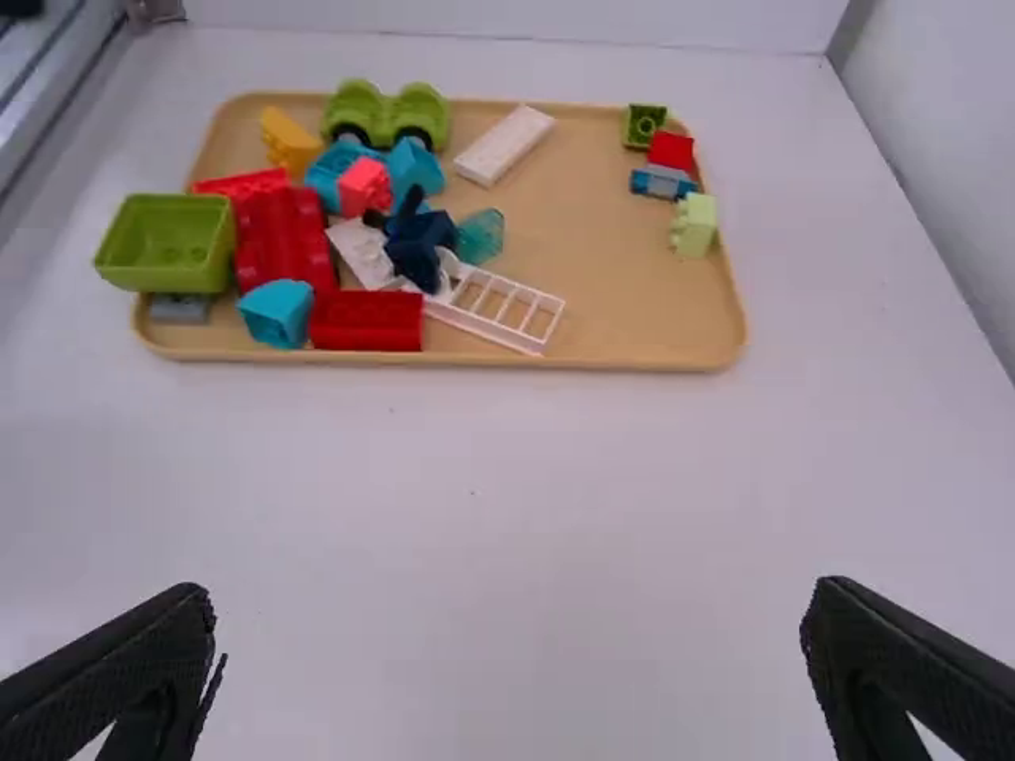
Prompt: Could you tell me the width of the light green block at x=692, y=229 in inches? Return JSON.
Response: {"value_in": 1.2}

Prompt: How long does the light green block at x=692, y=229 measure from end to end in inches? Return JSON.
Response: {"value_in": 1.7}

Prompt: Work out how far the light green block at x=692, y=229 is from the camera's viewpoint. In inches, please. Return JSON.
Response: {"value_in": 16.6}

